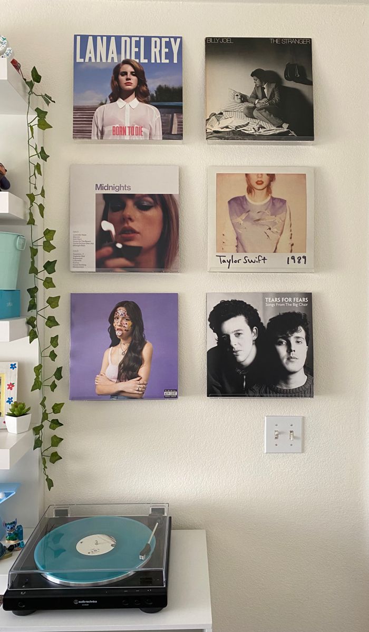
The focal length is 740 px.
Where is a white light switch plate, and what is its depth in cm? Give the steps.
Location: (283, 434)
Endpoints: (265, 426), (302, 442)
Size in pixels = sqrt((302 - 265)**2 + (442 - 426)**2) = 40 px
Actual size ~ 11.8 cm
Distance = focal length * actual size / size in pixels = 740 * 11.8 / 40 = 218.3 cm
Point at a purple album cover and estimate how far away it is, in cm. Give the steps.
Location: (123, 346)
Endpoints: (70, 365), (176, 327)
Size in pixels = sqrt((176 - 70)**2 + (365 - 327)**2) = 113 px
Actual size ~ 33.1 cm
Distance = focal length * actual size / size in pixels = 740 * 33.1 / 113 = 216.8 cm
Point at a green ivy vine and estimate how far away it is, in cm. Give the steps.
Location: (47, 284)
Endpoints: (34, 69), (50, 486)
Size in pixels = sqrt((50 - 34)**2 + (486 - 69)**2) = 417 px
Actual size ~ 120.7 cm
Distance = focal length * actual size / size in pixels = 740 * 120.7 / 417 = 214.2 cm
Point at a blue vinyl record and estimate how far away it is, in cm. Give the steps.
Location: (94, 550)
Endpoints: (35, 561), (154, 540)
Size in pixels = sqrt((154 - 35)**2 + (561 - 540)**2) = 121 px
Actual size ~ 31.9 cm
Distance = focal length * actual size / size in pixels = 740 * 31.9 / 121 = 195.1 cm
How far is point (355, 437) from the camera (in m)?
2.228
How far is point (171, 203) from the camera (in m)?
2.172
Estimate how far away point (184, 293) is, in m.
2.203
